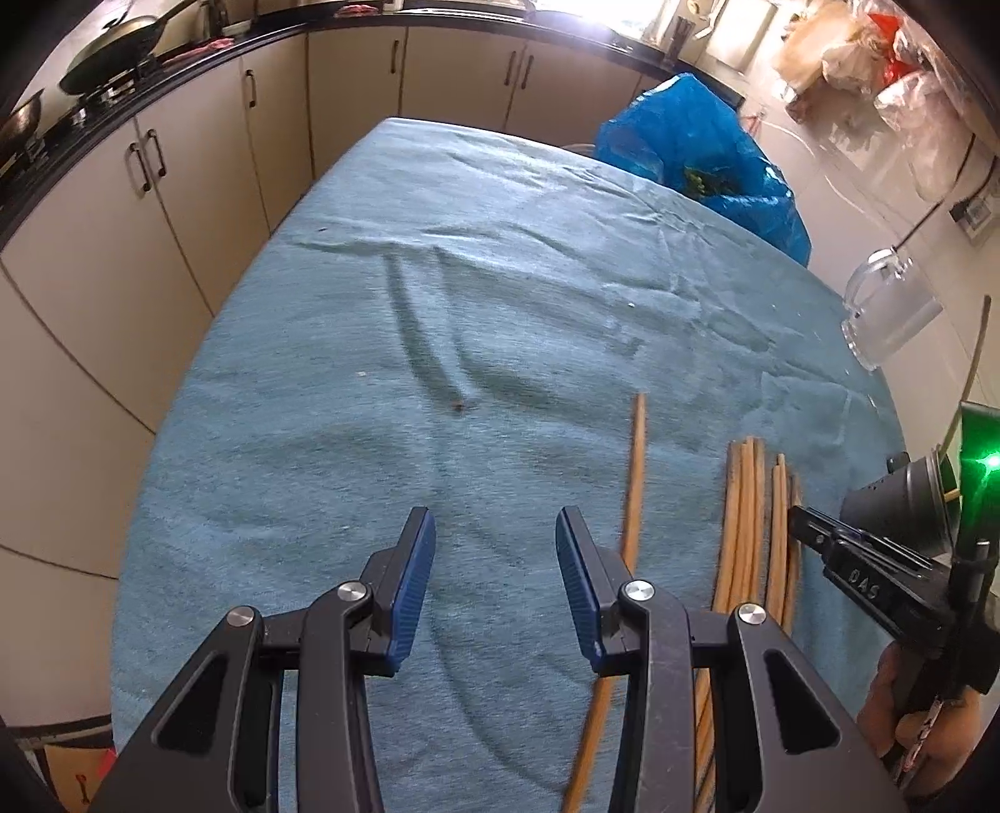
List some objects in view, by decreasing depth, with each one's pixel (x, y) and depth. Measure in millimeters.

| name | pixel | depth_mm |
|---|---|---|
| blue plastic bag | [678, 135] | 462 |
| wooden chopstick | [634, 484] | 177 |

